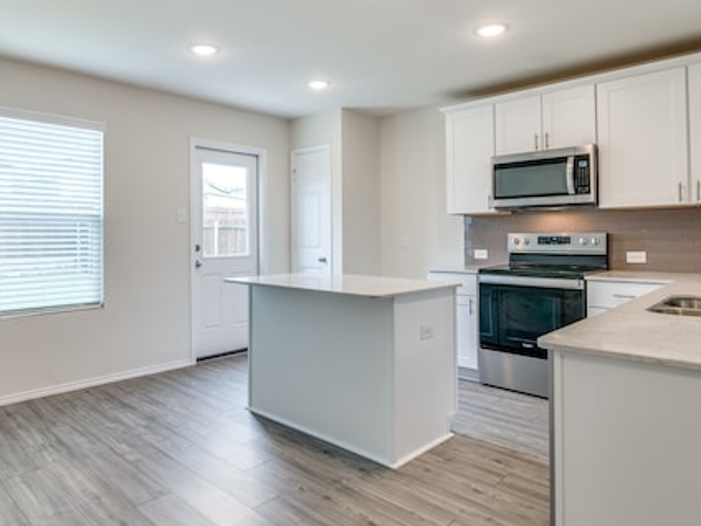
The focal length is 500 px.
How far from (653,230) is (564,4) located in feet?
6.35

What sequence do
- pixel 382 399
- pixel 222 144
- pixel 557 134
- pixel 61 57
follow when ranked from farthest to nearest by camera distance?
pixel 222 144
pixel 557 134
pixel 61 57
pixel 382 399

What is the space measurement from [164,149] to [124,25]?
1563 mm

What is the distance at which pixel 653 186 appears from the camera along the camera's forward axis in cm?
357

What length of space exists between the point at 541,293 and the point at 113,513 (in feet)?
9.89

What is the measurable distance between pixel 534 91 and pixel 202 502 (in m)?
3.61

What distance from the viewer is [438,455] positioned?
2.81m

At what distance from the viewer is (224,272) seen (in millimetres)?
4884

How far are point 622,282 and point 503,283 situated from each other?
0.79 m

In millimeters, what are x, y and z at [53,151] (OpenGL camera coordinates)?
(-2265, 851, -3602)

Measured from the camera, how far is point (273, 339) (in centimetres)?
326

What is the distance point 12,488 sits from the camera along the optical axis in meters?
2.32

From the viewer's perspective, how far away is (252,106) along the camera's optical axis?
15.8 ft

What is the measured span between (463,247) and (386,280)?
6.35 feet

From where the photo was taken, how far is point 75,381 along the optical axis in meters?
3.78

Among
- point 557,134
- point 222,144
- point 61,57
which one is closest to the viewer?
point 61,57

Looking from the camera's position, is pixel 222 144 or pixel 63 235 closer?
pixel 63 235

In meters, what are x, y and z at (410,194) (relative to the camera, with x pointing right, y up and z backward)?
(0.62, 0.73, -5.27)

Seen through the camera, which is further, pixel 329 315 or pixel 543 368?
pixel 543 368

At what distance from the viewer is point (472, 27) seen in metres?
3.05

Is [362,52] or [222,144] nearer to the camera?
[362,52]

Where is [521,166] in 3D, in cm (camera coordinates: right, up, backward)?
(134, 77, -405)

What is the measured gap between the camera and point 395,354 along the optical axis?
2.65 metres
